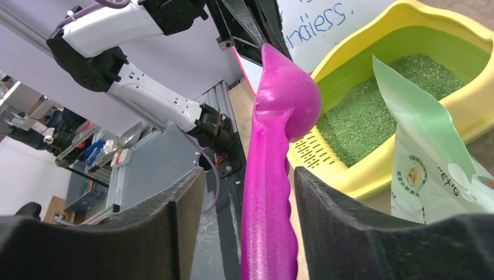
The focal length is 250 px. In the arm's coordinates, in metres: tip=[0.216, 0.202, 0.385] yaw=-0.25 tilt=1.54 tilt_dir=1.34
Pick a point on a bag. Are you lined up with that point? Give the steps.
Bag: at (441, 182)
Spot straight below the gripper: (372, 269)
Offset right in the image ≈ 0.109 m
Offset up in the image ≈ 0.033 m
Image right, in the arm's axes = (cos(yaw), sin(yaw)) = (cos(-0.25), sin(-0.25)) = (0.969, -0.247)
Image up, in the arm's axes = (-sin(yaw), cos(yaw)) = (0.247, 0.969)
Move = offset right · image right + offset up · image up = 0.109 · (0.969, -0.247) + 0.033 · (0.247, 0.969) = (0.114, 0.005) m
Goal = tip + move = (0.216, 0.202) + (0.114, 0.005) = (0.330, 0.207) m
Length of the move = √(0.114² + 0.005²) = 0.114 m
Lined up (within 0.02 m)? 0.114 ≥ 0.02, so no
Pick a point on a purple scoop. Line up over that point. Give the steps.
Purple scoop: at (287, 106)
Spot straight below the gripper: (372, 269)
Offset right in the image ≈ 0.030 m (as if seen from straight overhead; perspective puts the point's pixel left of the landing spot)
Offset up in the image ≈ 0.031 m
Image right, in the arm's axes = (cos(yaw), sin(yaw)) = (cos(-0.25), sin(-0.25)) = (0.969, -0.247)
Image up, in the arm's axes = (-sin(yaw), cos(yaw)) = (0.247, 0.969)
Move = offset right · image right + offset up · image up = 0.030 · (0.969, -0.247) + 0.031 · (0.247, 0.969) = (0.037, 0.023) m
Goal = tip + move = (0.216, 0.202) + (0.037, 0.023) = (0.253, 0.225) m
Length of the move = √(0.037² + 0.023²) = 0.044 m
Lined up before the move (within 0.02 m)? 0.044 ≥ 0.02, so no
